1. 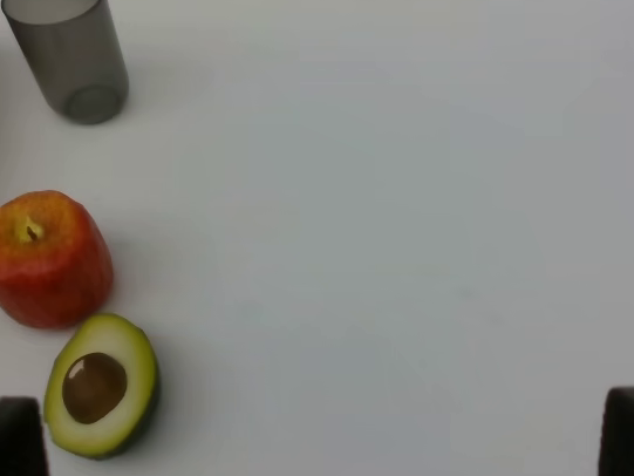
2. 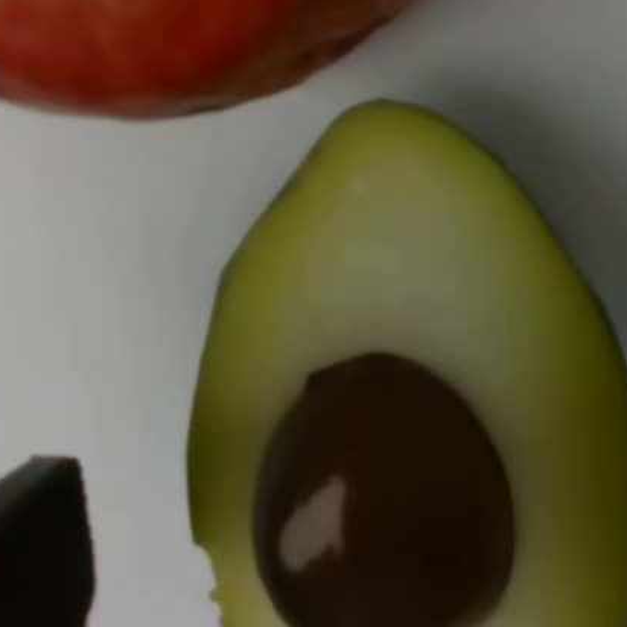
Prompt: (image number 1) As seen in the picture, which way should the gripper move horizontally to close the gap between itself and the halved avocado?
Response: Left.

